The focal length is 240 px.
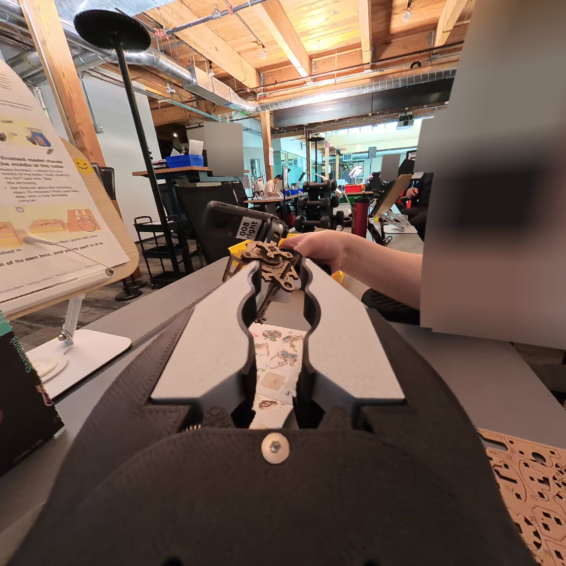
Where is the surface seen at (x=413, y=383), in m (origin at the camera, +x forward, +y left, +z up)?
(0.067, -0.037, -0.028)

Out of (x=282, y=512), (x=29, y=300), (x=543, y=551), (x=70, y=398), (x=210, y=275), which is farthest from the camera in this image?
(x=210, y=275)

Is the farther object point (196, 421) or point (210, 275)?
point (210, 275)

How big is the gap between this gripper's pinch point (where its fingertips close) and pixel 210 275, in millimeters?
637

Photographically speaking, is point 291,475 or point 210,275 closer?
point 291,475

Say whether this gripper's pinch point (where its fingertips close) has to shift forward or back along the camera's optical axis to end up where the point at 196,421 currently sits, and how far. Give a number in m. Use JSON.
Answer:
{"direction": "back", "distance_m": 0.089}

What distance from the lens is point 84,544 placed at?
39 millimetres

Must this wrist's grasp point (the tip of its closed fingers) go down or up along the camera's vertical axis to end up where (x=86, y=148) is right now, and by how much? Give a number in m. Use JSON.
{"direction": "up", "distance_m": 1.301}

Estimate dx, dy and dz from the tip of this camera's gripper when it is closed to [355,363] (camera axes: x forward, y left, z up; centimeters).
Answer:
(-8.0, -2.3, -3.9)

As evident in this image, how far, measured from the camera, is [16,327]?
1.984 metres

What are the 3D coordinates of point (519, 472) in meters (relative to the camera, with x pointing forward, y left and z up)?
(0.204, -0.204, -0.163)

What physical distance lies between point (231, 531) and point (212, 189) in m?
1.293

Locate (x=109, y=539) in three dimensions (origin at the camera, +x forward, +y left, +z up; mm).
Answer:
(39, 29, -42)

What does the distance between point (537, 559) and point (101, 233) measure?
566 mm

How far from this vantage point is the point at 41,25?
1971 millimetres

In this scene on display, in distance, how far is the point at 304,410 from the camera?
0.267 metres

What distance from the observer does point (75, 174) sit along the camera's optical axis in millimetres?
360

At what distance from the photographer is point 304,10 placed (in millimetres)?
3599

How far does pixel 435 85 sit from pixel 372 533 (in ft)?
23.193

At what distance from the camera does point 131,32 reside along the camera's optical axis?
4.830ft

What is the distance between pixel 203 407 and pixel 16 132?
18.54 inches

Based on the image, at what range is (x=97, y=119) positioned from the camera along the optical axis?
13.622 ft

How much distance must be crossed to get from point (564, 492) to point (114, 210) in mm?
627

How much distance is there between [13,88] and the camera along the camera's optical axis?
0.323m

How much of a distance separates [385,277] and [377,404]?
0.331 meters

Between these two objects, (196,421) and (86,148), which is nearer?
(196,421)

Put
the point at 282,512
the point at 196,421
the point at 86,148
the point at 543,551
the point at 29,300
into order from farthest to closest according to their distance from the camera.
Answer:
the point at 86,148, the point at 29,300, the point at 543,551, the point at 196,421, the point at 282,512
